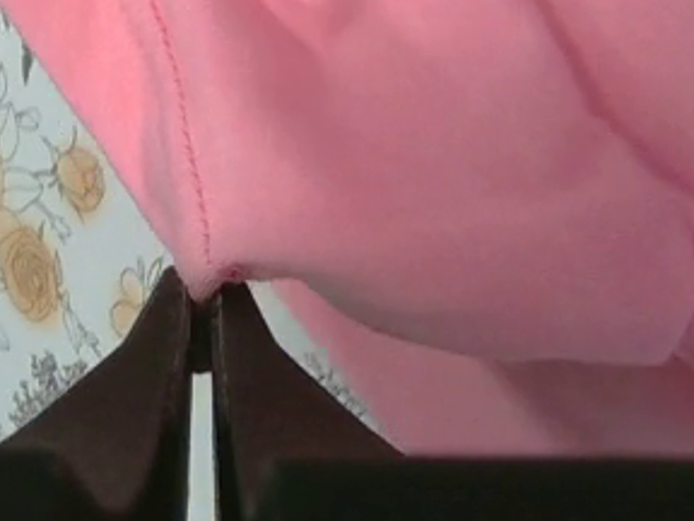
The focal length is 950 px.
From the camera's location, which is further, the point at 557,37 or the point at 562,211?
the point at 557,37

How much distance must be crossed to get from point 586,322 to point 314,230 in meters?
0.038

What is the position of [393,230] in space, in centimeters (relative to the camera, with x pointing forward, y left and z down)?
(12.0, -0.6, -0.4)

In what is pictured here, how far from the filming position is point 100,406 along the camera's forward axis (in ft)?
0.295

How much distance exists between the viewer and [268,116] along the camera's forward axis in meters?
0.122

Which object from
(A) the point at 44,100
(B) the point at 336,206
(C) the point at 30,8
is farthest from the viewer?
(A) the point at 44,100

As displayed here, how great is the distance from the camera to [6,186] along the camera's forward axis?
0.850 ft

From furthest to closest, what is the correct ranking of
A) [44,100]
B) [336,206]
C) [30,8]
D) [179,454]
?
[44,100], [30,8], [336,206], [179,454]

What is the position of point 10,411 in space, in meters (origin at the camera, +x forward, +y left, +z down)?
(0.281, 0.102, 0.046)

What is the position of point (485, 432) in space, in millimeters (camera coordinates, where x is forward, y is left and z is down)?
(180, -24, 31)

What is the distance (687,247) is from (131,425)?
8.5cm

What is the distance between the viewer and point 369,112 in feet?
0.424

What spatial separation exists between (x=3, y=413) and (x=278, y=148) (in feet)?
0.656

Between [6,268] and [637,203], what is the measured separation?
191 mm

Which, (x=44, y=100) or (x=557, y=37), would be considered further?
(x=44, y=100)

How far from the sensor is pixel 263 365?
0.340 ft

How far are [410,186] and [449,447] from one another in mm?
77

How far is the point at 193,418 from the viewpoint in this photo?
8.9 cm

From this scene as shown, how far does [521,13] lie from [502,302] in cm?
4.6

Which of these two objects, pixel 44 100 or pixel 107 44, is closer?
pixel 107 44

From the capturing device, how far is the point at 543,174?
0.133 meters

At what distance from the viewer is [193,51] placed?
4.90 inches

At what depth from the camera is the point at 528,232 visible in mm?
126
